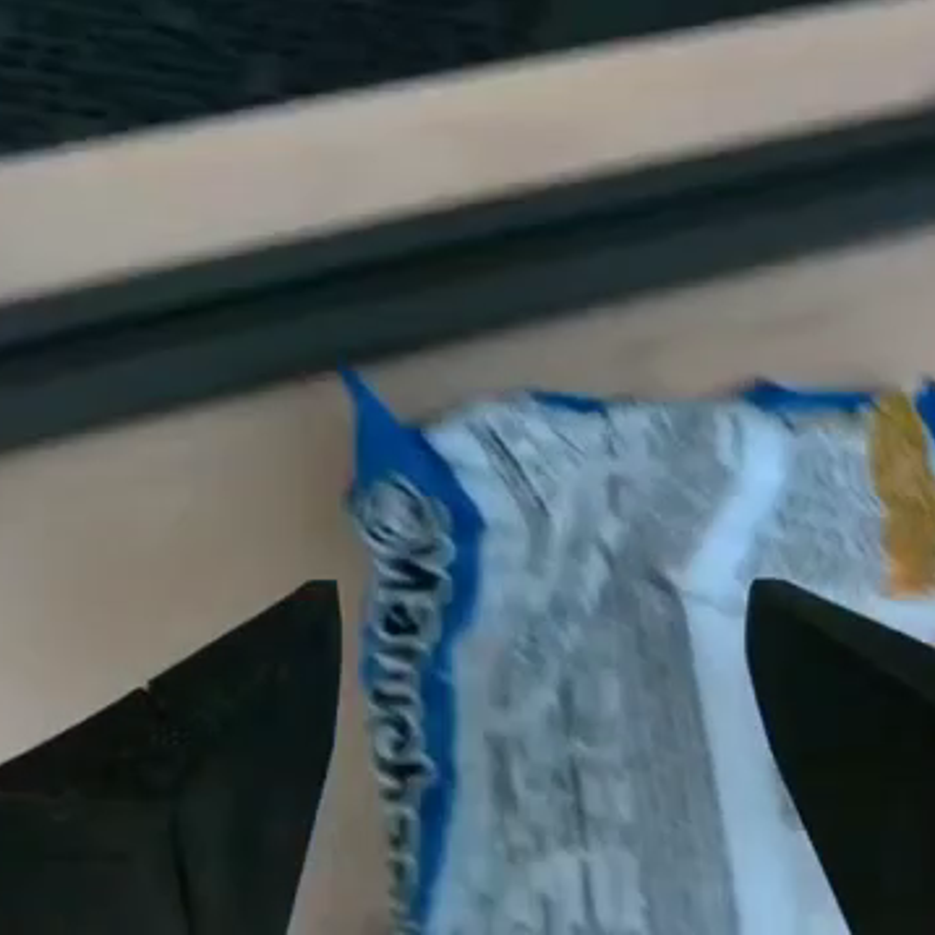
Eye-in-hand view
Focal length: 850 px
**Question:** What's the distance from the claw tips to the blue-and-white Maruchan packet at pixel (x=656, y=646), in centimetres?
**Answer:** 3 cm

